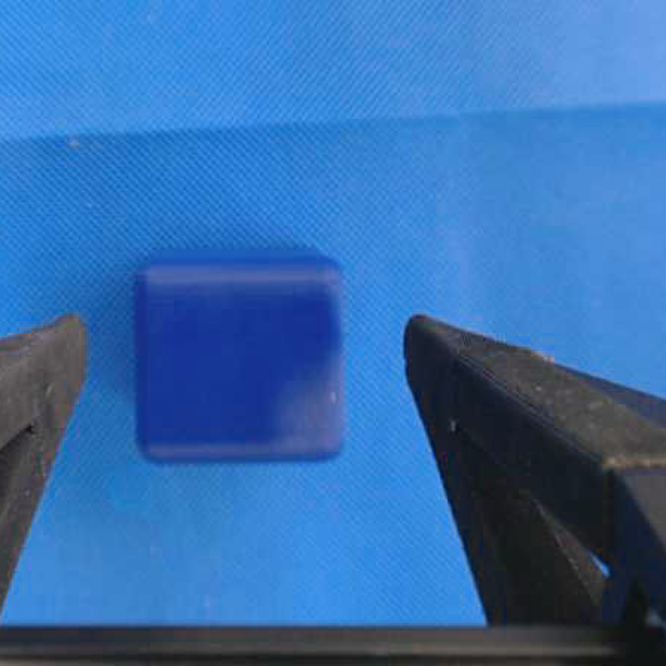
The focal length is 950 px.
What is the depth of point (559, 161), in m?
0.220
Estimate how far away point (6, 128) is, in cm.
21.6
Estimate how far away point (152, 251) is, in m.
0.221
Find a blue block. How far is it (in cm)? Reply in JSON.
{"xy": [241, 359], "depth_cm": 18.2}
